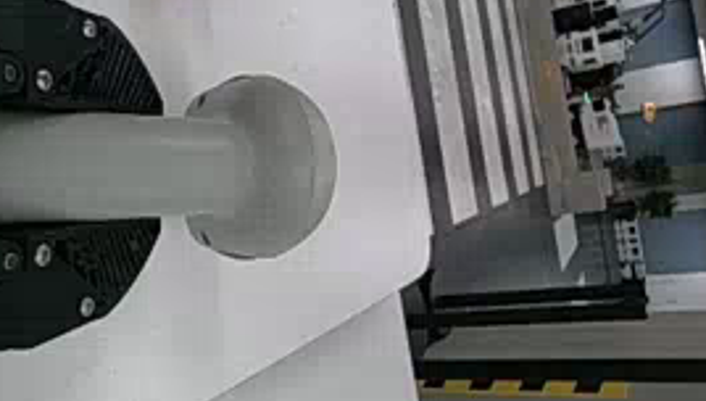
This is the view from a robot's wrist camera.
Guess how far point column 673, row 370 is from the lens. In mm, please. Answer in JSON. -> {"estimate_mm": 1252}
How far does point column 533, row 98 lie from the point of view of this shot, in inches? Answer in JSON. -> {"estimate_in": 251.5}
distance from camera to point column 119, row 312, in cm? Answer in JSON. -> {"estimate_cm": 24.8}
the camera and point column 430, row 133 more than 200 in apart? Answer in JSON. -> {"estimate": false}
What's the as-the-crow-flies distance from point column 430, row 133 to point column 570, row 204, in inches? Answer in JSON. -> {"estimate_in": 151.4}
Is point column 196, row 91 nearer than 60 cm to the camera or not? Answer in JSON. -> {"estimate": true}
